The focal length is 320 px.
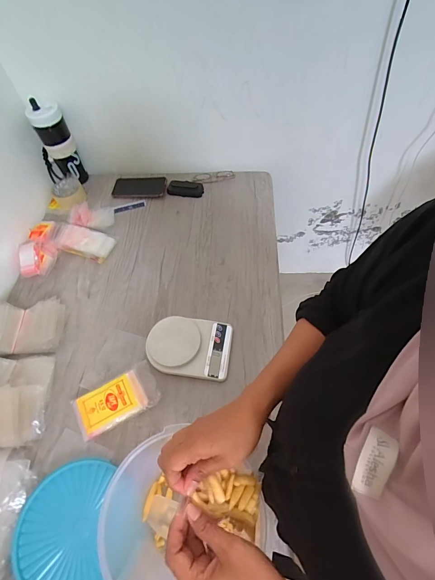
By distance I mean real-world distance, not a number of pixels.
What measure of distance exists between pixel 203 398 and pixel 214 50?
0.67m

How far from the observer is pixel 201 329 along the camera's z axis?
70.9 cm

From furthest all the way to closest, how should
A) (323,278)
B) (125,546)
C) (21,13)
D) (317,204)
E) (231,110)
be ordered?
(323,278), (317,204), (231,110), (21,13), (125,546)

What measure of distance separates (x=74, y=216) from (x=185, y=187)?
0.33 meters

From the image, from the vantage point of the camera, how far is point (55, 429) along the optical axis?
63.9cm

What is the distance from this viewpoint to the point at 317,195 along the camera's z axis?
3.899 feet

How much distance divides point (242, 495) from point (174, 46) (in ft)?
2.47

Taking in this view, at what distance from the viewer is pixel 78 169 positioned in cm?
93.3

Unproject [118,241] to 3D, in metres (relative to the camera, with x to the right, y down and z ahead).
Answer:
(-0.273, -0.133, 0.870)

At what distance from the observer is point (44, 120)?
812 mm

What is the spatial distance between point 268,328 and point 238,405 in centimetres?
36.8

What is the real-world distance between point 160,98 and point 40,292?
1.906ft

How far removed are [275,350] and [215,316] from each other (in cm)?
15.8

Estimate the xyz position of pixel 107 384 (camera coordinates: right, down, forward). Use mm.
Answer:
(-226, 194, 649)

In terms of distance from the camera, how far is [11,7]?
639 millimetres

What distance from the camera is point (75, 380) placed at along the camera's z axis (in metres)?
0.68

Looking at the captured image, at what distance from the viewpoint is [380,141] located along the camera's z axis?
1000 mm

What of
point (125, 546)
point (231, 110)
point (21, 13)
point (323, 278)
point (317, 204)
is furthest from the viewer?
point (323, 278)

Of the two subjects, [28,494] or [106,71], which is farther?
[106,71]

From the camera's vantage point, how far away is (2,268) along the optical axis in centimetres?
77.4

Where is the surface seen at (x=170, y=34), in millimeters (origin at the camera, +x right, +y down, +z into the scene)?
(-84, -461, 569)

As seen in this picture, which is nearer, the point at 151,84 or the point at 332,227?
the point at 151,84

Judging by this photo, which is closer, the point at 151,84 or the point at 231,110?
the point at 151,84
